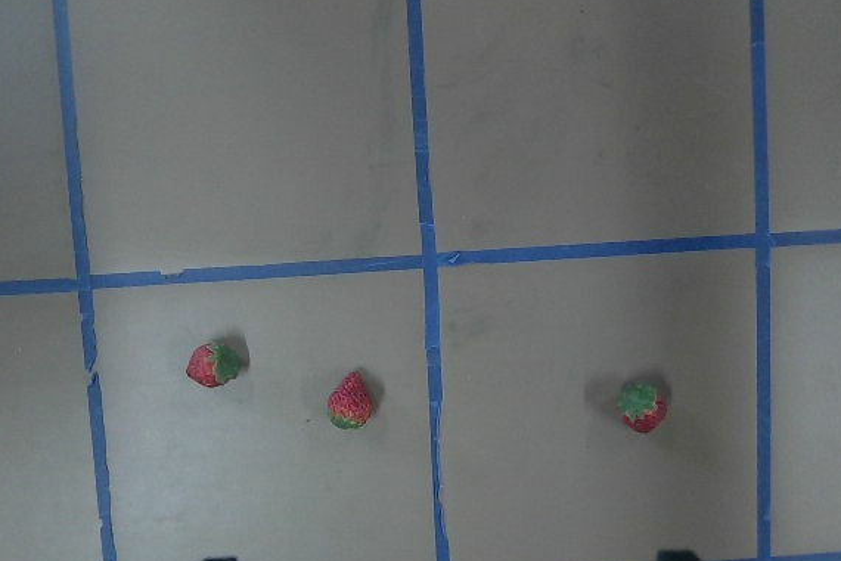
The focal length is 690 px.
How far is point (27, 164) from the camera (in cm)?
47.5
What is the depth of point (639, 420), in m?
0.468
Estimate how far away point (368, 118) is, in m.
0.475
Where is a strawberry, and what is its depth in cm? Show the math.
Position in the image: (348, 403)
Endpoints: (332, 422), (367, 388)
Size in the image = sqrt((367 - 332)^2 + (422 - 388)^2) = 49 px
Actual size ≈ 3.4 cm
Distance = focal length * actual size / size in the image = 690 * 3.4 / 49 = 47.9 cm
